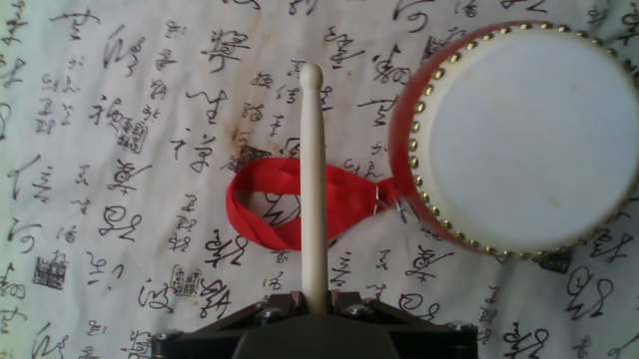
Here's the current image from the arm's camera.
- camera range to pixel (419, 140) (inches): 13
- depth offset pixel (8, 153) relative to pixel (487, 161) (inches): 5
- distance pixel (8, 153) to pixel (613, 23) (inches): 23
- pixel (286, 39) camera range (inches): 17
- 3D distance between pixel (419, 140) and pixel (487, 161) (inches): 2
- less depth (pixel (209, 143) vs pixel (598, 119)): pixel (598, 119)
